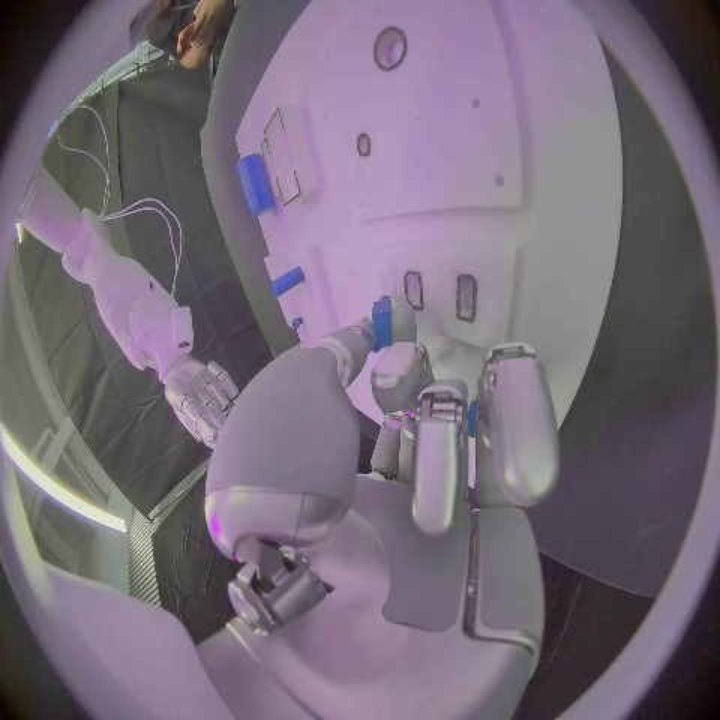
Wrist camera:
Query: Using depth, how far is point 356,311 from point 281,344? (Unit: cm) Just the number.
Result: 39.0
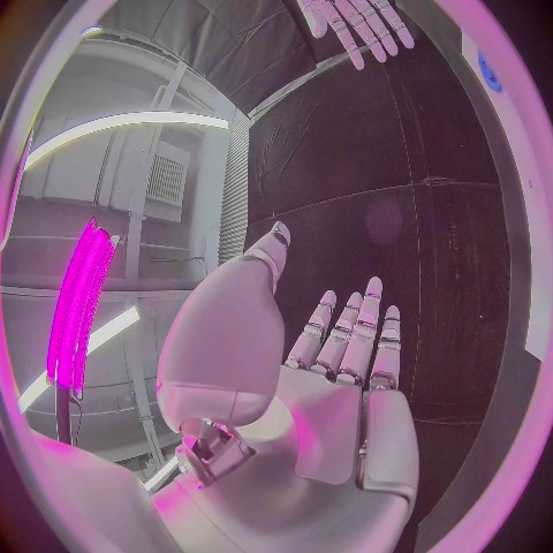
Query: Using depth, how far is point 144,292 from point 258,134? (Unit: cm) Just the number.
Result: 151.7
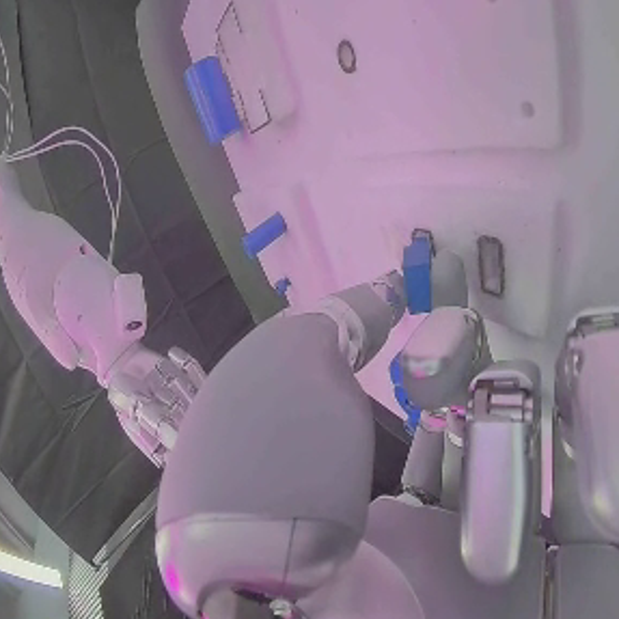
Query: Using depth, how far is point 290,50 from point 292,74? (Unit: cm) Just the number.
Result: 1.2
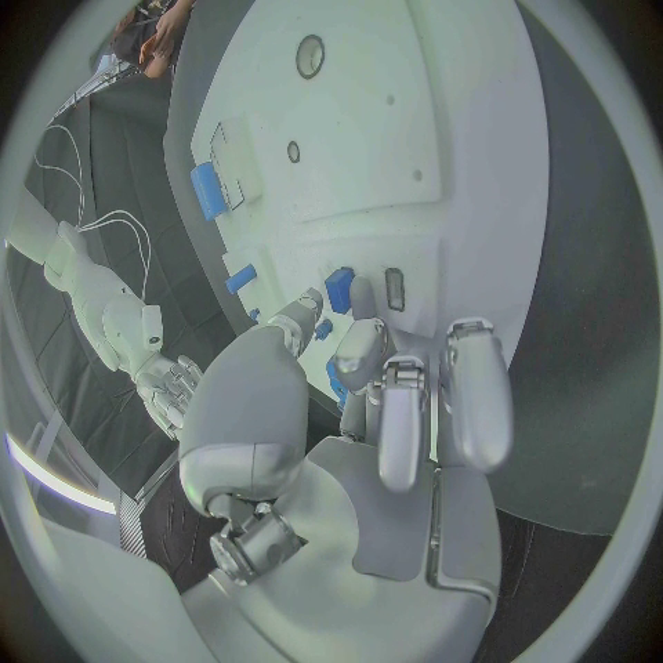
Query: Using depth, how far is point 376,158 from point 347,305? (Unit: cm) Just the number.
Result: 7.7
